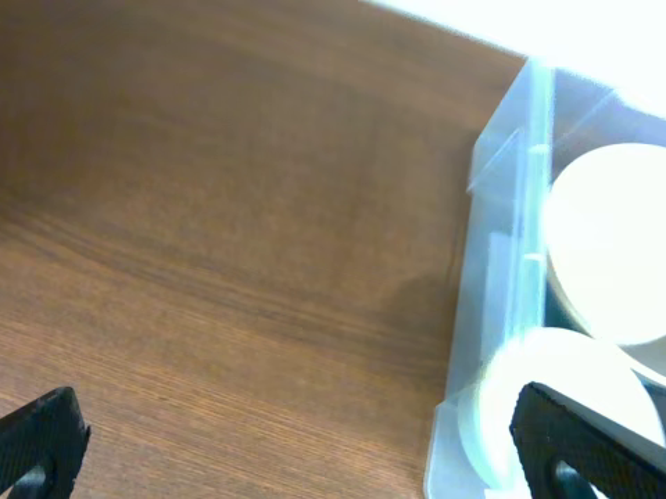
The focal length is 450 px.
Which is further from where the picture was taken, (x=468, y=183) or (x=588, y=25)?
(x=588, y=25)

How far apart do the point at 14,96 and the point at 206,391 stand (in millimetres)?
312

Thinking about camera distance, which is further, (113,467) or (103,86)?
(103,86)

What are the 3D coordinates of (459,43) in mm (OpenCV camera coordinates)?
(147, -240, 533)

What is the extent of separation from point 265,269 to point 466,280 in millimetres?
168

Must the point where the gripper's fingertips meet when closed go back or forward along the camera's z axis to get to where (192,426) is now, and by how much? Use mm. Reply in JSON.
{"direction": "forward", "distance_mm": 205}

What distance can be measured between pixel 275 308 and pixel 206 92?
0.225 m

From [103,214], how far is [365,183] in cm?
22.7

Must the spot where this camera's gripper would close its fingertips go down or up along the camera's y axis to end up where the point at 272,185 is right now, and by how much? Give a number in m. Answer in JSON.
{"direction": "up", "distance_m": 0.091}

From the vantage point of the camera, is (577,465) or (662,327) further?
(662,327)

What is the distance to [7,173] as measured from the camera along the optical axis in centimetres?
34.7

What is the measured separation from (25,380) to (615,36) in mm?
660

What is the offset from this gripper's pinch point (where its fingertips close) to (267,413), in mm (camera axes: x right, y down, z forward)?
(-40, 82, 220)

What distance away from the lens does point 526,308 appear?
0.245 meters

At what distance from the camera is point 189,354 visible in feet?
1.049

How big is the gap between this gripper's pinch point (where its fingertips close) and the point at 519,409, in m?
0.047

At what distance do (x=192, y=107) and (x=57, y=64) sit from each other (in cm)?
13.2

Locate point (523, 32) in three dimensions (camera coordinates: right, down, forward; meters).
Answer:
(0.221, -0.252, 0.536)

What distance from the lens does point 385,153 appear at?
17.28 inches

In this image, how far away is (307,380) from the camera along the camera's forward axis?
0.331m

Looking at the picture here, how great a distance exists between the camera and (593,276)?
15.62 inches

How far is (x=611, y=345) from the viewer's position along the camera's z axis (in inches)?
12.41

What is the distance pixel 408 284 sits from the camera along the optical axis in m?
0.384

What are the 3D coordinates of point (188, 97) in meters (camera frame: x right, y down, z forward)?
(-0.137, -0.144, 0.417)

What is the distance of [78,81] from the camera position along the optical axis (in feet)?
1.310

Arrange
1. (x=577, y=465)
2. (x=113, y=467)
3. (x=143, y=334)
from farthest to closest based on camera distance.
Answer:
(x=143, y=334), (x=113, y=467), (x=577, y=465)

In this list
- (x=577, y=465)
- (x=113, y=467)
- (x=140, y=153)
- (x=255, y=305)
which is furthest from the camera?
(x=140, y=153)
